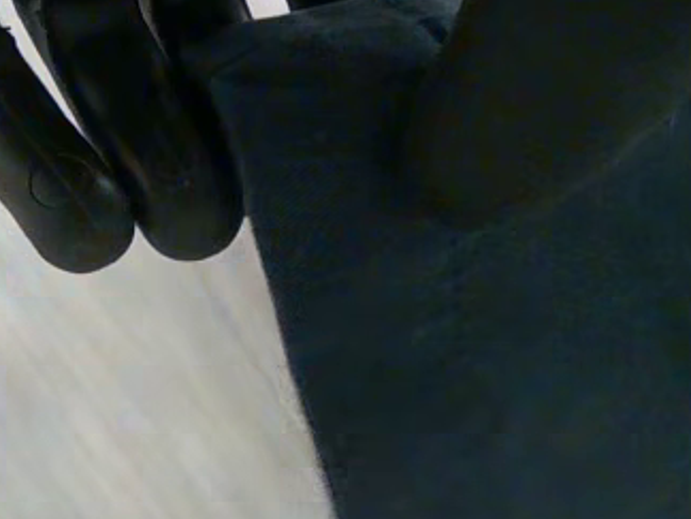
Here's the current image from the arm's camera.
- Compute the depth of the spot at pixel (256, 509) in camera coordinates. Roughly is fine.
- about 61cm
- What is the depth value of the spot at pixel (60, 507)? Roughly is fine.
- about 57cm
- Compute the depth of the spot at pixel (60, 338) in camera coordinates. Roughly is fine.
- about 59cm
- Distance of the spot at pixel (269, 447) from the lens? Roughly is fine.
- about 63cm
